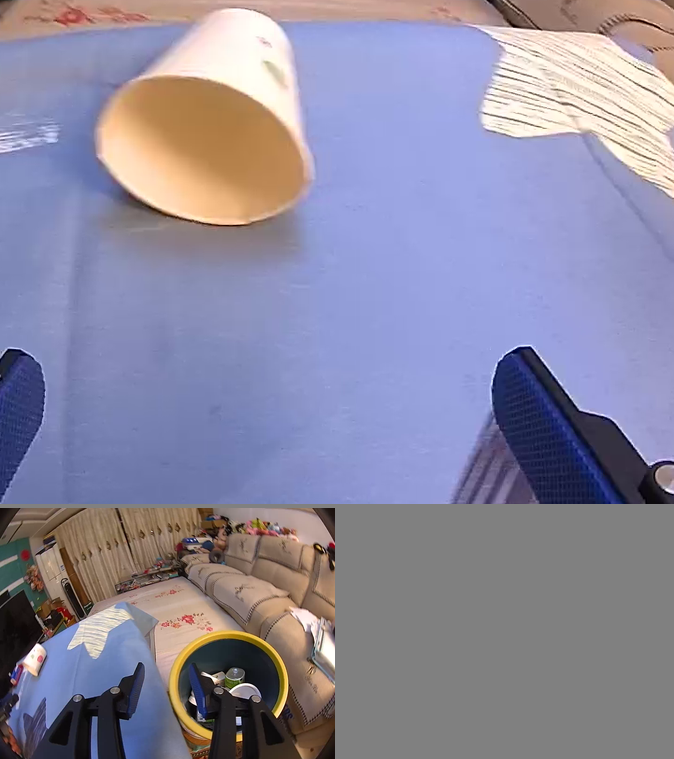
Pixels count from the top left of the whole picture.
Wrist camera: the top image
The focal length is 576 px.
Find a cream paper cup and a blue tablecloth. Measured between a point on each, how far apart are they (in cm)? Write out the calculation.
Cream paper cup: at (207, 117), depth ~ 20.7 cm
Blue tablecloth: at (361, 299), depth ~ 20.3 cm
Difference in the image plane ~ 8.6 cm
Depth difference = 20.7 - 20.3 = 0.4 cm
Straight-line distance = sqrt(difference in the image plane**2 + depth difference**2) = sqrt(8.6**2 + 0.4**2) = 8.6 cm
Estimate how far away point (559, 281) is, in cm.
21.3
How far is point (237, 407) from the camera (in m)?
0.17
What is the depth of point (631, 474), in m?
0.06
